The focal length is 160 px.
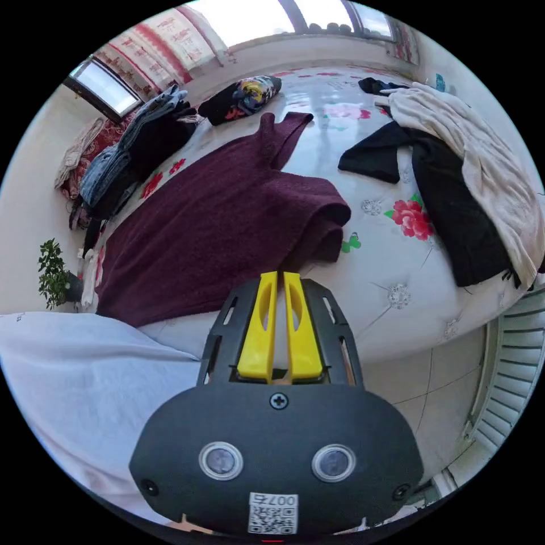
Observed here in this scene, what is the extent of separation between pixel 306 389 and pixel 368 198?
30.3cm

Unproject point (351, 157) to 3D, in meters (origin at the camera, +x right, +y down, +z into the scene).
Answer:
(0.165, -0.242, 0.247)

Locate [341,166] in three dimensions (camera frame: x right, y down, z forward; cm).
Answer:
(13.9, -21.7, 25.3)

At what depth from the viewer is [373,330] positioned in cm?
19.0

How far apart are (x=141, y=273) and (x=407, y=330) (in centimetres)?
58.7

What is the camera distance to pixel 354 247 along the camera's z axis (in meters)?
0.224

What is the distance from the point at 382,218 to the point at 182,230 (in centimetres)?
40.8

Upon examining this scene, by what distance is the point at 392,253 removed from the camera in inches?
8.03

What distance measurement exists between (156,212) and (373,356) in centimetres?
61.3

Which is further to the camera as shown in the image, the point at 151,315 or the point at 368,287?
the point at 151,315

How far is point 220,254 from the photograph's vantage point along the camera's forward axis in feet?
0.909

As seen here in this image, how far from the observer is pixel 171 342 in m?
0.284

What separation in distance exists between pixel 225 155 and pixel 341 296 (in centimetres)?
44.9

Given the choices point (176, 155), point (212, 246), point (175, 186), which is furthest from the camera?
point (176, 155)

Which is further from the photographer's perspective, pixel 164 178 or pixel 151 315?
pixel 164 178

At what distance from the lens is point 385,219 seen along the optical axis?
21.8cm

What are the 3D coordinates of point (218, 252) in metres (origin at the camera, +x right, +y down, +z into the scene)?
(-0.095, -0.043, 0.279)

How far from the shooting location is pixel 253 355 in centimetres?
6.6

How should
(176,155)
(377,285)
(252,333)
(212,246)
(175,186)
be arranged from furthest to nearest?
(176,155) > (175,186) > (212,246) > (377,285) > (252,333)

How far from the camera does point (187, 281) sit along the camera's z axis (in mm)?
291

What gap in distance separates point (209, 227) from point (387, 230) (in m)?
0.324

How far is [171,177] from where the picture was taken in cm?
43.4

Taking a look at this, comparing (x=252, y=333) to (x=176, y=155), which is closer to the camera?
(x=252, y=333)
